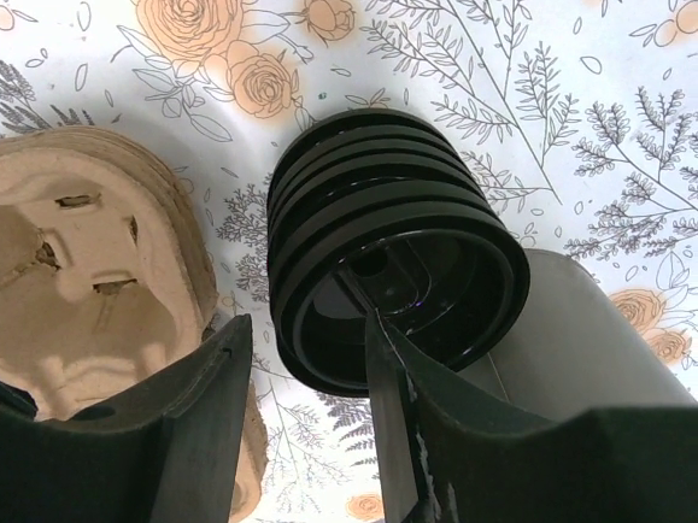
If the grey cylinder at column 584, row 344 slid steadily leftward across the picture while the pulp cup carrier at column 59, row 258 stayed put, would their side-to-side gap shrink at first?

yes

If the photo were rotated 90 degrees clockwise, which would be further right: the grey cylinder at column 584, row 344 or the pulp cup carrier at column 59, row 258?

the pulp cup carrier

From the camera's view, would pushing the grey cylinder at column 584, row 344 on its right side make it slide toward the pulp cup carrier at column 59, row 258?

yes

